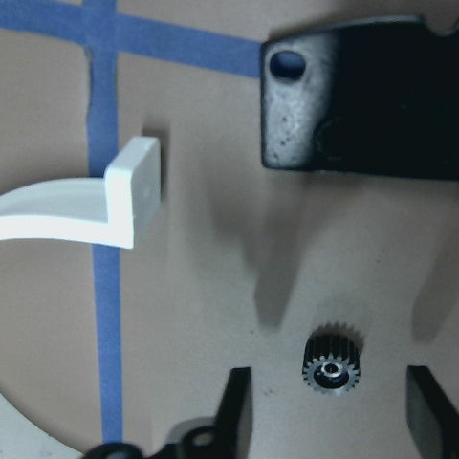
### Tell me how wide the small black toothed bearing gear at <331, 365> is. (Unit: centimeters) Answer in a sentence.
From the image, the width of the small black toothed bearing gear at <331, 365> is estimated at 2.1 cm.

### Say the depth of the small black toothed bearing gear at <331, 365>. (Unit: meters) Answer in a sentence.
In camera coordinates, the small black toothed bearing gear at <331, 365> has a depth of 0.168 m.

